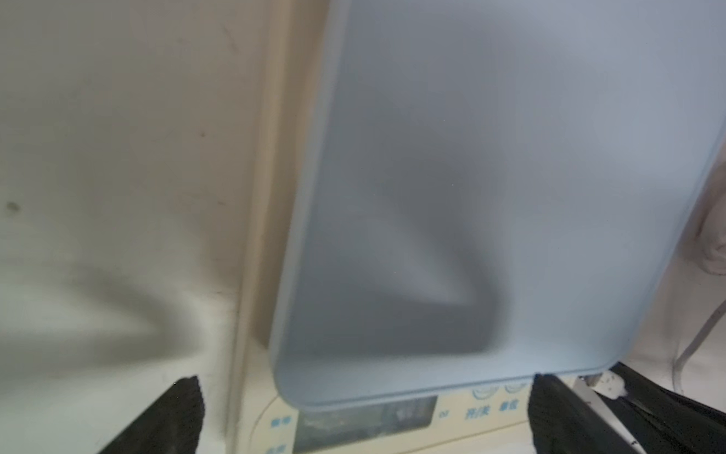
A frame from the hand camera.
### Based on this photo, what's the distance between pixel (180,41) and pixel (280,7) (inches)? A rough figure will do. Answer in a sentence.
Between pixel (180,41) and pixel (280,7), the distance is 1 inch.

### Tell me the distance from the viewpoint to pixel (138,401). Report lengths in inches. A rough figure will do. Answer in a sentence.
Pixel (138,401) sits 4 inches from the camera.

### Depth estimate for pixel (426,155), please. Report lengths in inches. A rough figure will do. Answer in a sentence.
The camera depth at pixel (426,155) is 3 inches.

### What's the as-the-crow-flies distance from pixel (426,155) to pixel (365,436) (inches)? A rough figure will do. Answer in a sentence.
The actual distance between pixel (426,155) and pixel (365,436) is close to 4 inches.

